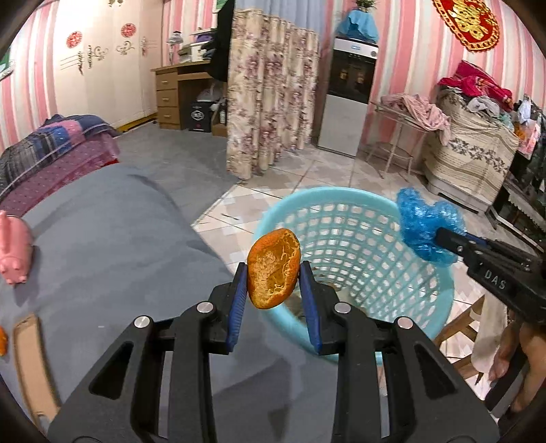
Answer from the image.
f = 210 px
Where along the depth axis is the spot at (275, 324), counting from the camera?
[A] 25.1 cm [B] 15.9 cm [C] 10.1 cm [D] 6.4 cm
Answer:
[B]
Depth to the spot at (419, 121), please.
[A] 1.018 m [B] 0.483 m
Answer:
[A]
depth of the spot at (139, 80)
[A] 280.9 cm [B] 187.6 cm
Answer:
[B]
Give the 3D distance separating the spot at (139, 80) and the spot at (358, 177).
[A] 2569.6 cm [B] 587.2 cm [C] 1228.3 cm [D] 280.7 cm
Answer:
[D]
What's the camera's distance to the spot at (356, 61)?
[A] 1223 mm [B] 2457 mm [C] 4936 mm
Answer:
[A]
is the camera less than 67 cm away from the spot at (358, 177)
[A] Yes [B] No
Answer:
[B]
